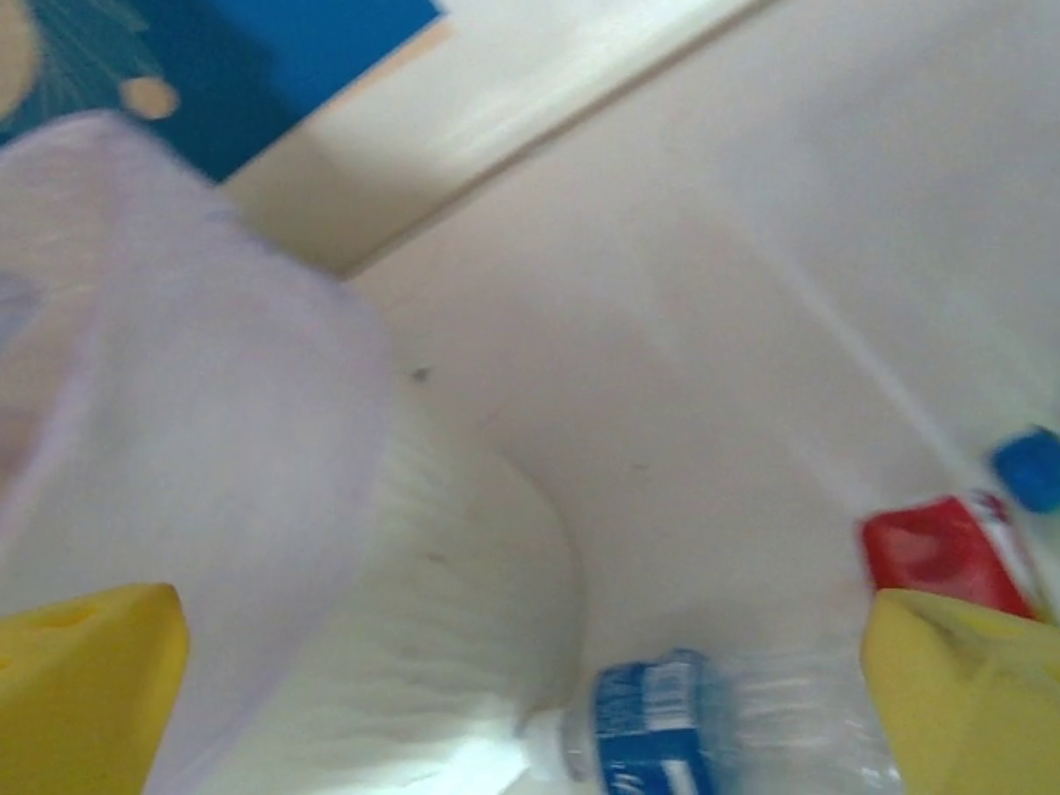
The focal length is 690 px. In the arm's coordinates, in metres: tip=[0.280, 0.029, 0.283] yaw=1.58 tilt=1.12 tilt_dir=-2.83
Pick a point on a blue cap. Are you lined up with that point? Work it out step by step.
Blue cap: pixel (1034, 463)
Where the gripper would land if lowered vertically: (862, 749)
Gap right in the picture ≈ 0.091 m
Gap up in the picture ≈ 0.092 m
Picture right, in the arm's axes = (cos(yaw), sin(yaw)) = (cos(1.58), sin(1.58)) = (-0.009, 1.000)
Picture up, in the arm's axes = (-sin(yaw), cos(yaw)) = (-1.000, -0.009)
Move = gap right × picture right + gap up × picture up = 0.091 × (-0.009, 1.000) + 0.092 × (-1.000, -0.009) = (-0.093, 0.090) m
New position = tip + move = (0.280, 0.029) + (-0.093, 0.090) = (0.187, 0.119) m
Distance to move = √((-0.093)² + 0.090²) = 0.129 m
Lined up (within 0.02 m)? 0.129 ≥ 0.02, so no
